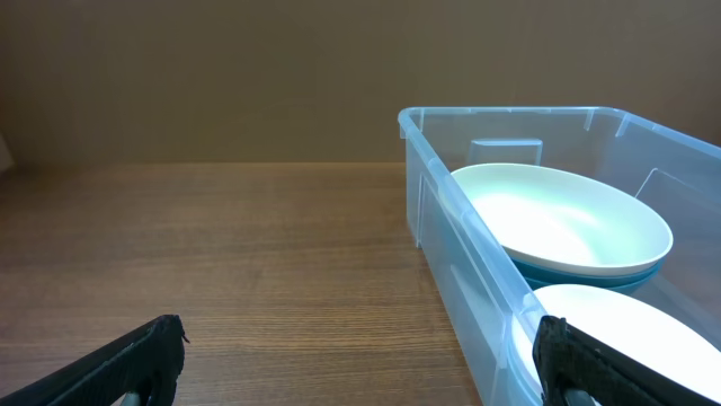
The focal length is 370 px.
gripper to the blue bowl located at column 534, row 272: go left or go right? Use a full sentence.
To bring the tool in line with the blue bowl located at column 534, row 272, nudge it right.
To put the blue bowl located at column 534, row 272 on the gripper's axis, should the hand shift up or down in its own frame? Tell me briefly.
It's down.
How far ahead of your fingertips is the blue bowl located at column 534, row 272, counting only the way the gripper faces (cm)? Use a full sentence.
The forward offset of the blue bowl located at column 534, row 272 from the gripper's fingertips along the gripper's pointing direction is 15.8 cm.
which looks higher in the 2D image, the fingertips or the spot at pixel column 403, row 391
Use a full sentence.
The fingertips are higher in the 2D image.
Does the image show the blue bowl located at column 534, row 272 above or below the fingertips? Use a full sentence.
The blue bowl located at column 534, row 272 appears above the fingertips in the image.
